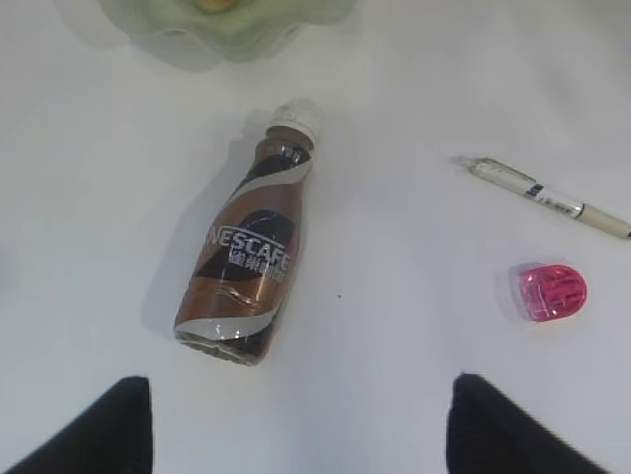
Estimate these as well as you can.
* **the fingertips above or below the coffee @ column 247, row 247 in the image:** Below.
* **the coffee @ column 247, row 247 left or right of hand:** Left.
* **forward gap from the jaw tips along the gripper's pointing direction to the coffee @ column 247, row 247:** 22.7 centimeters.
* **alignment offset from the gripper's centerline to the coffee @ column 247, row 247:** Left 2.9 centimeters / down 4.7 centimeters.
